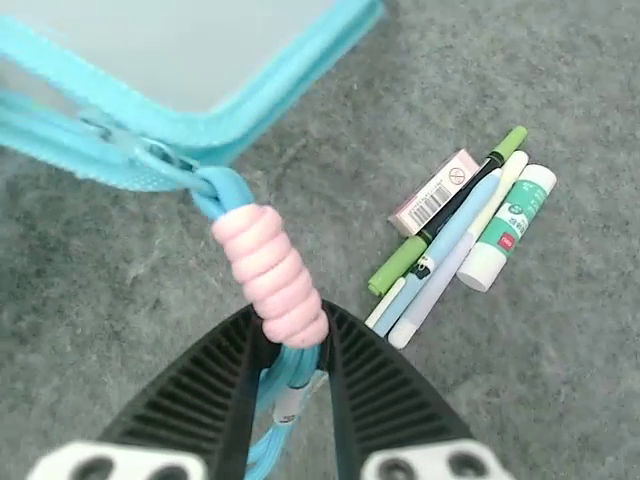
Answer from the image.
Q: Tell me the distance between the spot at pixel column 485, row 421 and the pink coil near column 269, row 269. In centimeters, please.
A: roughly 20.0 centimeters
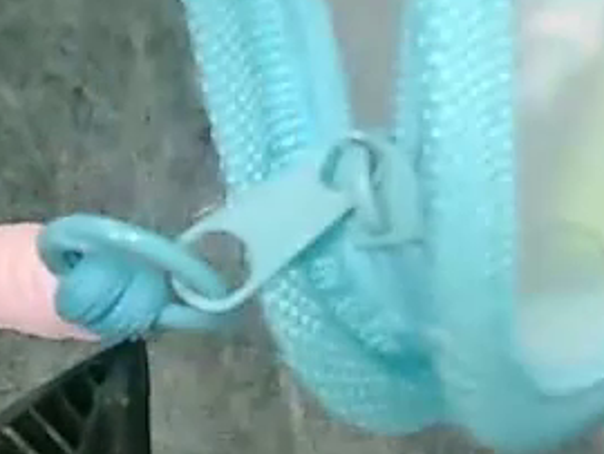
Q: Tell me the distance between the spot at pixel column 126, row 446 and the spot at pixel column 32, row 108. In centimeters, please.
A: roughly 7.8 centimeters
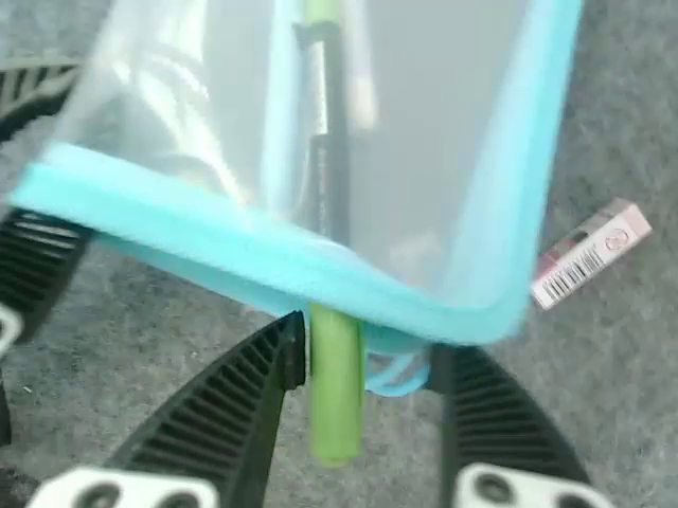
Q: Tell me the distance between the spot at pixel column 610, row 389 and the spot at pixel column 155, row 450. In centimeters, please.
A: roughly 24.9 centimeters
